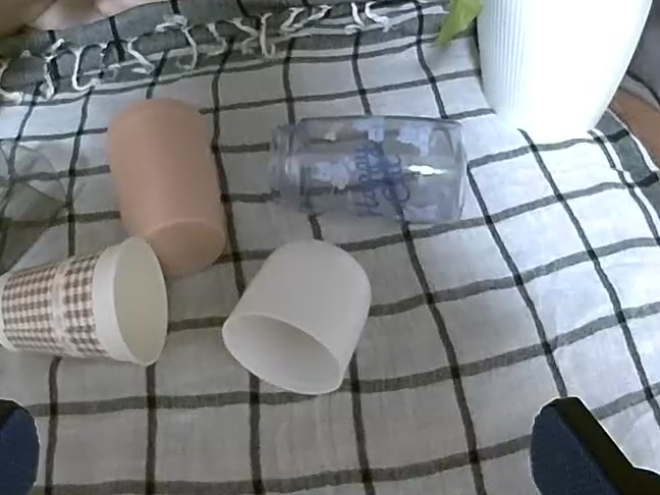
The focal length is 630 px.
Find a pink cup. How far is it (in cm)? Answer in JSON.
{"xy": [163, 168], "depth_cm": 38.6}
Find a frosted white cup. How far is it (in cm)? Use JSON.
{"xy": [293, 329], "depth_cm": 29.9}
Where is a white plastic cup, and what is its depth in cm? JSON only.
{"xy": [90, 307], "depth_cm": 32.0}
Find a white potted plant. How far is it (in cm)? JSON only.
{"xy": [570, 7], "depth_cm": 36.3}
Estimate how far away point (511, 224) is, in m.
0.408
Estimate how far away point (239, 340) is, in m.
0.331
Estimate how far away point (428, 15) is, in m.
0.562
